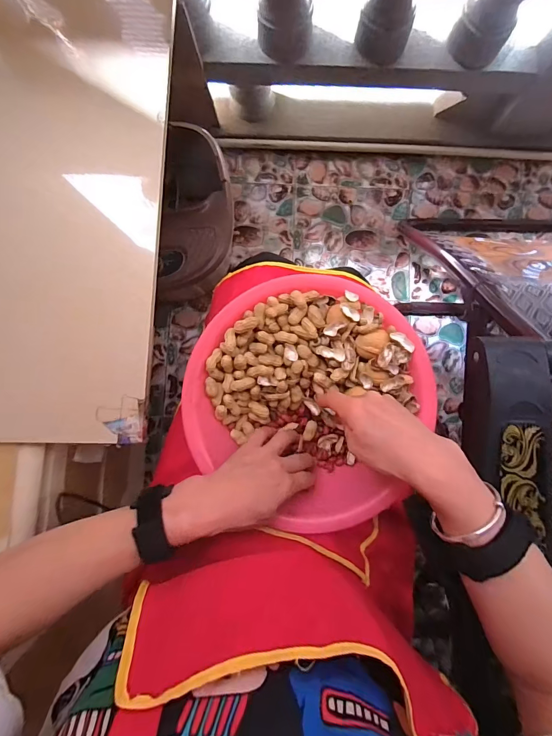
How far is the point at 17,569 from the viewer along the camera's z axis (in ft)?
0.925

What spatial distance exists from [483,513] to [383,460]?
0.079 metres

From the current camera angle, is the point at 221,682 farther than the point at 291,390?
No

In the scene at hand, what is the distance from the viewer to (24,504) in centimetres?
48.7

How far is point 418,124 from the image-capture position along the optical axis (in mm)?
822

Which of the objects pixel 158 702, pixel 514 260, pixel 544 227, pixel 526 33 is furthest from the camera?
pixel 544 227

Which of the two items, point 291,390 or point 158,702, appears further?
point 291,390

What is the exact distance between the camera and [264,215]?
86.5 centimetres

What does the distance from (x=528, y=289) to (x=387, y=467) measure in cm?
38.0

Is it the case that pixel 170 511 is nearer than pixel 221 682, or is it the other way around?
pixel 221 682

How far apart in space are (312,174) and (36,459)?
32.67 inches

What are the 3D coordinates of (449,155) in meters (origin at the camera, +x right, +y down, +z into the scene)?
(0.468, -0.575, 0.853)

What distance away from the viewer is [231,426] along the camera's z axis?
443mm

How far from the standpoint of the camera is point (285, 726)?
214 mm

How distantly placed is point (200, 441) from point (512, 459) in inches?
11.91

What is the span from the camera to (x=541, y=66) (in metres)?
0.607

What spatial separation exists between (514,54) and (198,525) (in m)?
1.059

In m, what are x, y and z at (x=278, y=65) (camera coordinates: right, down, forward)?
(0.008, -0.652, 0.685)

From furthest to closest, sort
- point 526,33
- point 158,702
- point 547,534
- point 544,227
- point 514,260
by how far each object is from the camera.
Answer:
1. point 544,227
2. point 526,33
3. point 514,260
4. point 547,534
5. point 158,702

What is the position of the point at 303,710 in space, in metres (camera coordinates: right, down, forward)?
(0.017, 0.184, 0.215)

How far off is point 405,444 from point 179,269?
1.720 ft

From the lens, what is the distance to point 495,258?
0.546 metres

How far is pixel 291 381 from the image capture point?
40.5 centimetres
